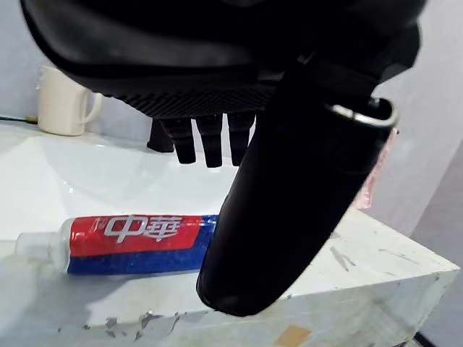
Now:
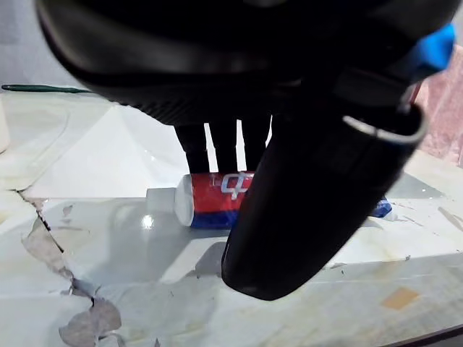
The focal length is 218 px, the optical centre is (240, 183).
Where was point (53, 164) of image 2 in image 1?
out of view
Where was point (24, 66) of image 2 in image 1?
out of view
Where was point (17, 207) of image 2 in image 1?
out of view
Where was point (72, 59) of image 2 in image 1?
on the gripper
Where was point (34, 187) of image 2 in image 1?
out of view
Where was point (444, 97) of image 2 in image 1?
hidden
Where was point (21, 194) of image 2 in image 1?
out of view
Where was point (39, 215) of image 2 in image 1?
out of view
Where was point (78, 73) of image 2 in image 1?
on the gripper
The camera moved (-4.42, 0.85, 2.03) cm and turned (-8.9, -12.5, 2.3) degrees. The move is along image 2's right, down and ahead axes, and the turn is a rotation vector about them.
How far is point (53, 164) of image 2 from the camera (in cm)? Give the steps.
Match in image 1: out of view, so can't triangulate
Depth by eye: about 19.4 cm
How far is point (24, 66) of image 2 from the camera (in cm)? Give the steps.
Match in image 1: out of view, so can't triangulate
Depth by eye: about 45.1 cm
